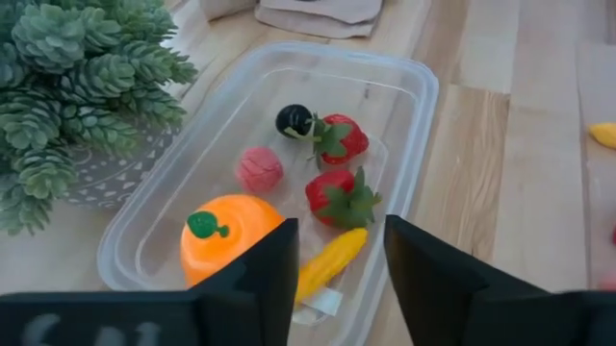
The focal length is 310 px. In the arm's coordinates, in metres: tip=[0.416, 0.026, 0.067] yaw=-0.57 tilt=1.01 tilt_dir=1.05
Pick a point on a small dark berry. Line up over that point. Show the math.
Small dark berry: pixel (293, 119)
Where the gripper would land: (340, 293)
Gap right in the picture ≈ -0.026 m
Gap up in the picture ≈ 0.108 m
Picture right, in the arm's axes = (cos(yaw), sin(yaw)) = (cos(-0.57), sin(-0.57)) = (0.842, -0.540)
Picture up, in the arm's axes = (-sin(yaw), cos(yaw)) = (0.540, 0.842)
Move = gap right × picture right + gap up × picture up = -0.026 × (0.842, -0.540) + 0.108 × (0.540, 0.842) = (0.036, 0.105) m
Goal = tip + move = (0.416, 0.026) + (0.036, 0.105) = (0.452, 0.131) m
Length of the move = √(0.036² + 0.105²) = 0.111 m
Lined up before the move (within 0.02 m)? 0.111 ≥ 0.02, so no
